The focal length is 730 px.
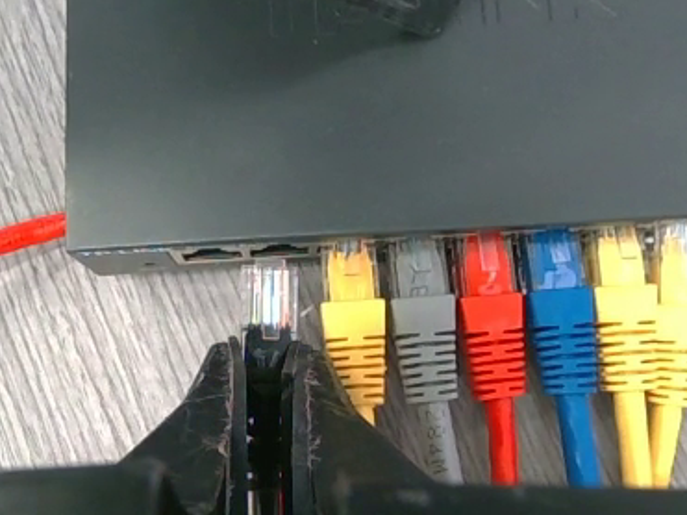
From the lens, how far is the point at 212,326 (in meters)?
0.175

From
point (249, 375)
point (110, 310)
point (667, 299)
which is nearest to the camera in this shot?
point (249, 375)

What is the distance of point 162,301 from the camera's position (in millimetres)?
176

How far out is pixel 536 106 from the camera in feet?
0.512

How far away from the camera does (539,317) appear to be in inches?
5.97

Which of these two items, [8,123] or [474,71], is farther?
[8,123]

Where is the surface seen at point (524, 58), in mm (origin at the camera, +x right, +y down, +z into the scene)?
(38, -42, 158)

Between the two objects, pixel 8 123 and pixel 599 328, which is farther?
pixel 8 123

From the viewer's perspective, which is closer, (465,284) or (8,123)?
(465,284)

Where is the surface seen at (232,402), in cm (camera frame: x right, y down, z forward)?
(-1.7, 2.2, 10.9)

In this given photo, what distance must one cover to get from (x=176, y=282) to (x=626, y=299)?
0.102 m

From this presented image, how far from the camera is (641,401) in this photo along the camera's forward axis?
15.3cm

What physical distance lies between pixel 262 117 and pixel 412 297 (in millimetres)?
49

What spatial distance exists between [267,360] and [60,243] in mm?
72

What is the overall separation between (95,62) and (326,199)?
0.057 meters

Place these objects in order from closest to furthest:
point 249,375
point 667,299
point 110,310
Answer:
point 249,375, point 667,299, point 110,310

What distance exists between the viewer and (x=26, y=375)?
172 mm

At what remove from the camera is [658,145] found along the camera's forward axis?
15.6 cm

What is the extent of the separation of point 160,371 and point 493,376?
78 millimetres

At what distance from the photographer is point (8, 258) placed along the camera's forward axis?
0.583 ft

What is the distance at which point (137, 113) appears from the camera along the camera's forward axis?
151 mm

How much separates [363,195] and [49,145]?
8.8 cm

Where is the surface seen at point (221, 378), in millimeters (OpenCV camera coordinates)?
(-21, 20, 121)
